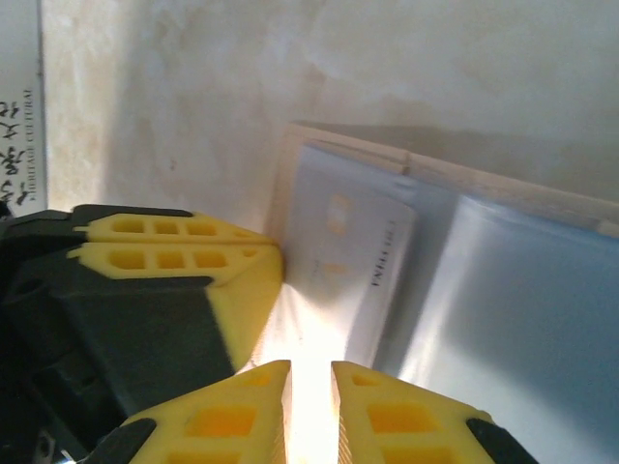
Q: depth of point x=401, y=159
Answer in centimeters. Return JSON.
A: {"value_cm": 11.1}
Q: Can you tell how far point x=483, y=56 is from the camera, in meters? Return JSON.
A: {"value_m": 0.093}
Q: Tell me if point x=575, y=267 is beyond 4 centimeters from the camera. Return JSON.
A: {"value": true}
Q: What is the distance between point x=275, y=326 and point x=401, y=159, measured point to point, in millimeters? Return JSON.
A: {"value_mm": 86}
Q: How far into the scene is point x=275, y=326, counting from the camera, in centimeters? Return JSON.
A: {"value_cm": 15.7}
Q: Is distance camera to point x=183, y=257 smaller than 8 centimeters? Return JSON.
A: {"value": false}
